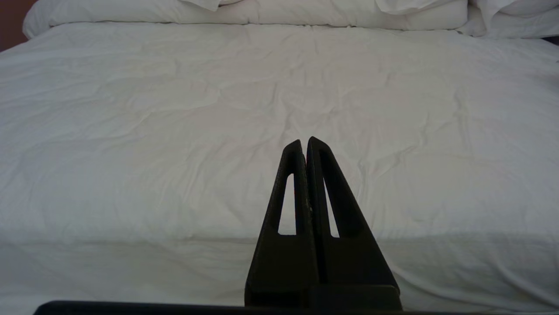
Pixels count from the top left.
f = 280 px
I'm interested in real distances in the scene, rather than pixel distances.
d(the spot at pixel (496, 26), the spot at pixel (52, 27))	166 centimeters.
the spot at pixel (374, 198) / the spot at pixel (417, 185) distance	9 centimeters.
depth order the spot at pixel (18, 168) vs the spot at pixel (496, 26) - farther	The spot at pixel (496, 26).
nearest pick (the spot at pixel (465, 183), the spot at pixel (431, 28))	The spot at pixel (465, 183).
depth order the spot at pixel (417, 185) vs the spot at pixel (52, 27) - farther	The spot at pixel (52, 27).
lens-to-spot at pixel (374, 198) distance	47 centimeters.
